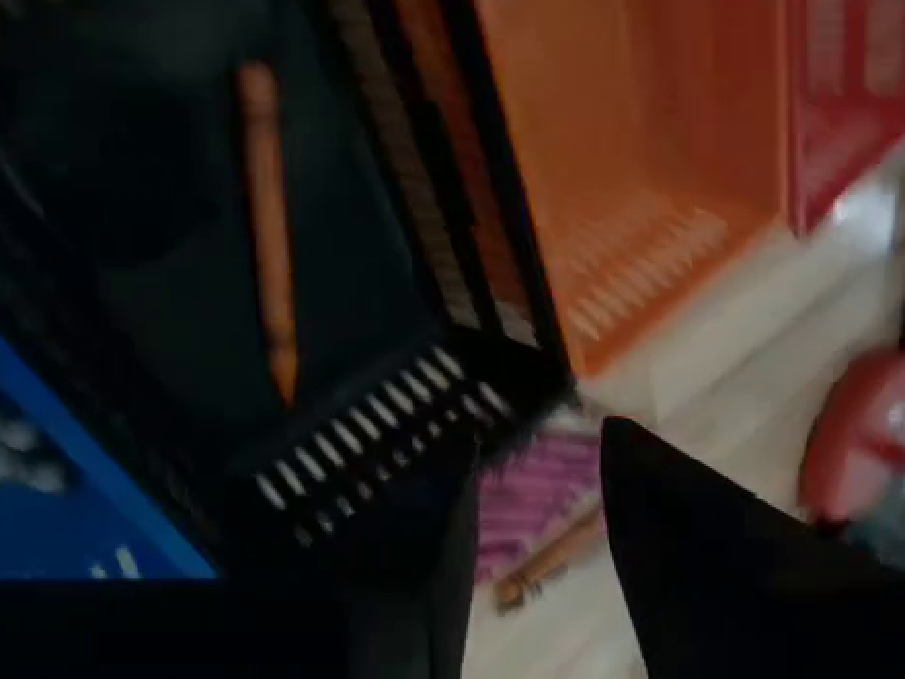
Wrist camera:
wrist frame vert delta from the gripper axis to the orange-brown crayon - 21 millimetres up
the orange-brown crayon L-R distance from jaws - 68 millimetres left
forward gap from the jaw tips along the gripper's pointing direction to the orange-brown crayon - 73 millimetres
